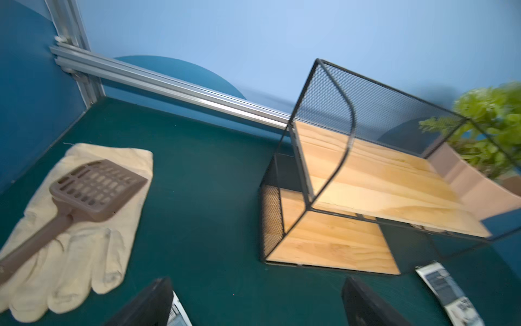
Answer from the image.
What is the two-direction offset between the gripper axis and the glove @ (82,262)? 21.9 cm to the left, 10.7 cm down
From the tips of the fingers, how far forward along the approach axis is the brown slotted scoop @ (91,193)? around 15.9 cm
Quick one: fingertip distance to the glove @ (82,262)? around 26.1 cm
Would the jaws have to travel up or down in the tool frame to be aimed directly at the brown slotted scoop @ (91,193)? down
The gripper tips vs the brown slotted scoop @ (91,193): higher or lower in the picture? lower
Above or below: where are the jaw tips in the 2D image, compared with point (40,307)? above
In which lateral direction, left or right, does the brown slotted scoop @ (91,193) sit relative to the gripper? left
